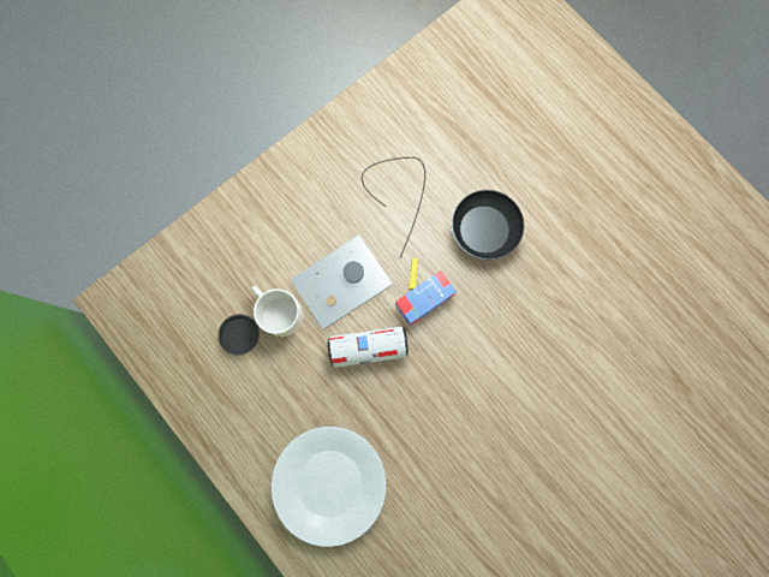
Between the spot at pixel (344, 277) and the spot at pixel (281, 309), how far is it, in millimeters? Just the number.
125
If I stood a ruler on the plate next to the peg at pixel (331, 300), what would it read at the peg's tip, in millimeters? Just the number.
8
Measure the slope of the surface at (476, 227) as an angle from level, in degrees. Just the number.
0
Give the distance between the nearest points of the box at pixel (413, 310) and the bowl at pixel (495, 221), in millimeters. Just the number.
53
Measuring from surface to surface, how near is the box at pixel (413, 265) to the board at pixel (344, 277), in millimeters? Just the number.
30
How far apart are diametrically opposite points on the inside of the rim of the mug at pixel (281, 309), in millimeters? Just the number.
70
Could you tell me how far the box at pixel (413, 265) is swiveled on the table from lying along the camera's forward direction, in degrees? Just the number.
5
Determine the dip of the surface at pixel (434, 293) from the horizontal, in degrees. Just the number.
0
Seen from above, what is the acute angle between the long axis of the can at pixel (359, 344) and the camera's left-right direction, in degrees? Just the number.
8
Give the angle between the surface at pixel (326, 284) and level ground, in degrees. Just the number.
0
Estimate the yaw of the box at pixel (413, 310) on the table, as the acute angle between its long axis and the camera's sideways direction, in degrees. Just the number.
34
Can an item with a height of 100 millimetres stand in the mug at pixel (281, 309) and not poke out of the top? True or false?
False
